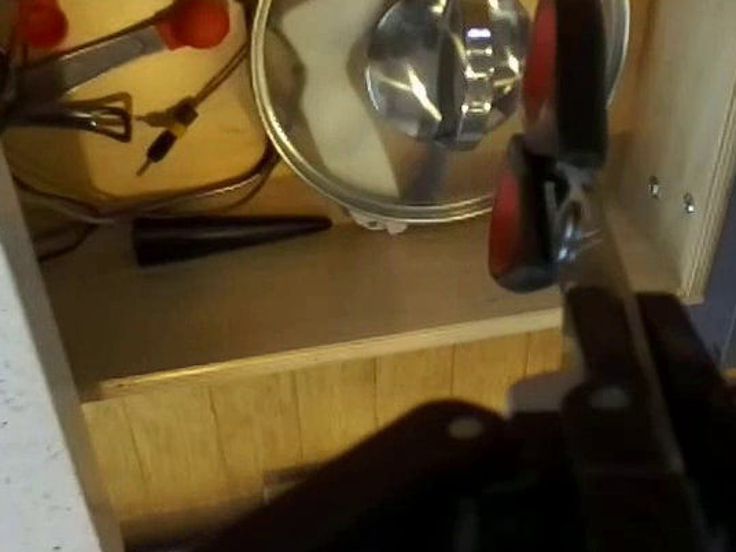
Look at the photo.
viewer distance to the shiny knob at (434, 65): 42.8 centimetres
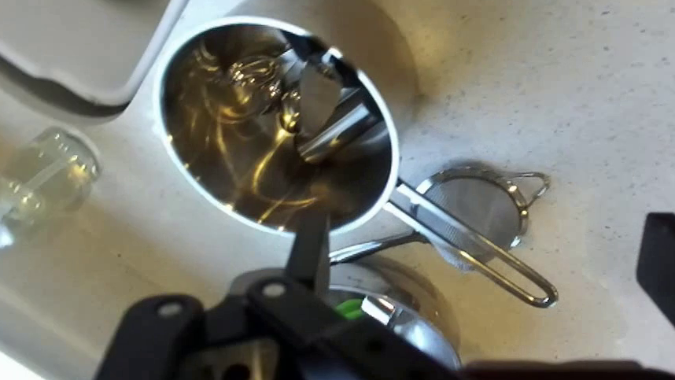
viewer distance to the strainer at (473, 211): 46.8 centimetres
